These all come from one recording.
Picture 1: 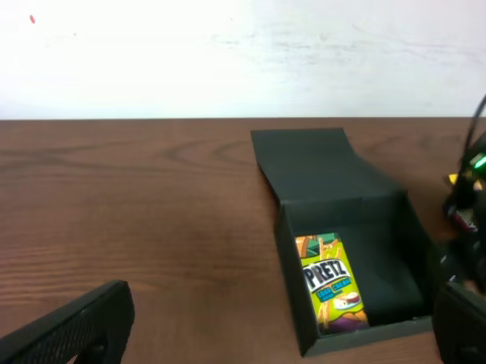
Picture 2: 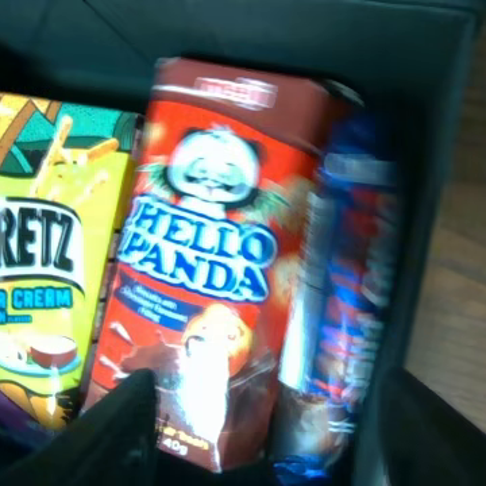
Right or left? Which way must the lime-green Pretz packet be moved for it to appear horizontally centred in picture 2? Right
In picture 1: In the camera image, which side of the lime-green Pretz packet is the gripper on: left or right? Left
